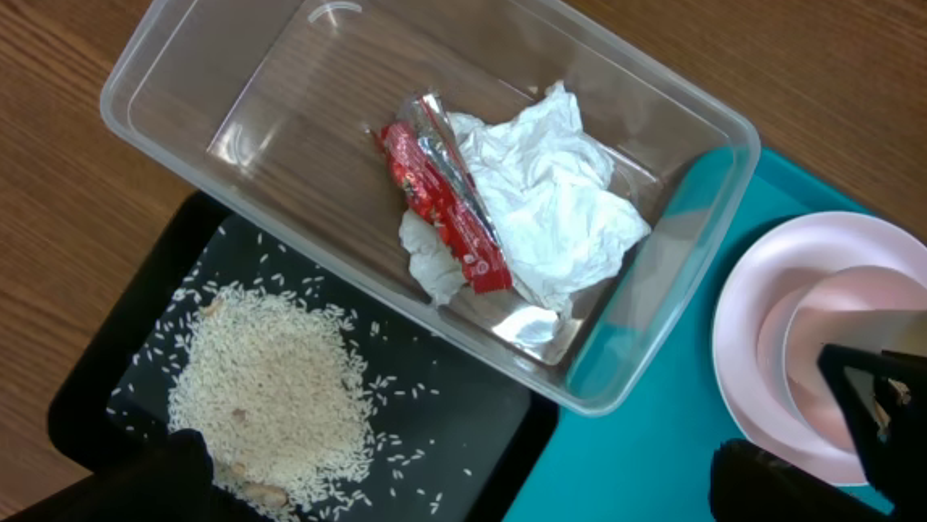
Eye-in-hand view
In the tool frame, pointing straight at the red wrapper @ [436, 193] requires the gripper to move down.
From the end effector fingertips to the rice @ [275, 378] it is 0.290 metres.
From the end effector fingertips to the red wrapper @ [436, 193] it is 0.245 metres.
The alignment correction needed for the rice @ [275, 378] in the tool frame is 0.128 metres left and 0.146 metres down.
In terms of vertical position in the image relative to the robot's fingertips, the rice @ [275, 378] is further up.
